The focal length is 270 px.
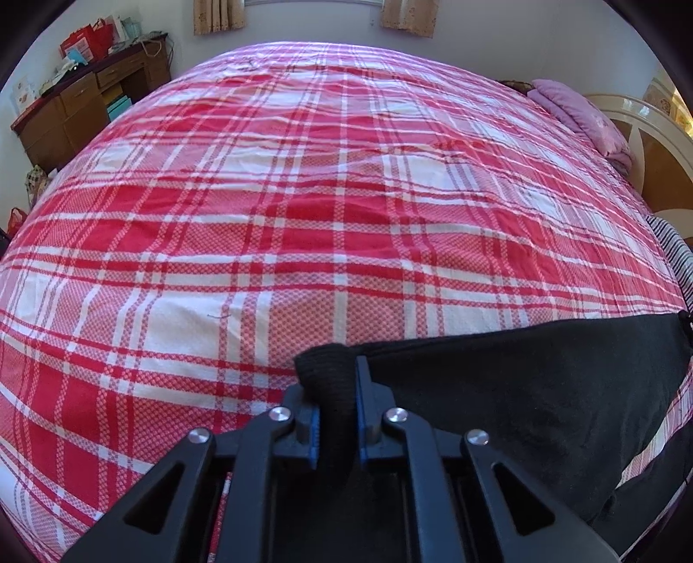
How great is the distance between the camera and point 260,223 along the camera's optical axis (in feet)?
0.541

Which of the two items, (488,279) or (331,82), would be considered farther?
(331,82)

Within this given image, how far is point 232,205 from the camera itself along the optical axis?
17.2 centimetres

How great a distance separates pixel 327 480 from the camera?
3.18 inches

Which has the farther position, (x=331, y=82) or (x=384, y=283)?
(x=331, y=82)

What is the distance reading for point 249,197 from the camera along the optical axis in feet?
0.582

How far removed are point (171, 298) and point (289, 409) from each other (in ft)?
0.319

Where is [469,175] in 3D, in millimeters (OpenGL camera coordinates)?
(133, 122, -226)

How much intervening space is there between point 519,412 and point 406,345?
74 millimetres

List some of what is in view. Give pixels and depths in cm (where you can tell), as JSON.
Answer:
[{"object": "cluttered wooden desk", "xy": [86, 99]}, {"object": "black pants", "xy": [542, 398], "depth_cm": 10.9}, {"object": "folded pink quilt", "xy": [581, 118]}]

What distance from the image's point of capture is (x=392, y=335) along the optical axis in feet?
0.450

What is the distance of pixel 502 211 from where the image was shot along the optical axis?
0.203 metres

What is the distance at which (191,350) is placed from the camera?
0.379 ft

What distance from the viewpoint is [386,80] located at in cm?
38.4

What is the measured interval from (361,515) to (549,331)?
16.2 centimetres

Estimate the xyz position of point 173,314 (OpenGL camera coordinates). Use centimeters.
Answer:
(-8.9, -1.0, -12.3)

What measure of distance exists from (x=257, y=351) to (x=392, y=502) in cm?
9.1

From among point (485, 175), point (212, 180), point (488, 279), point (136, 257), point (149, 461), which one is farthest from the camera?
point (485, 175)
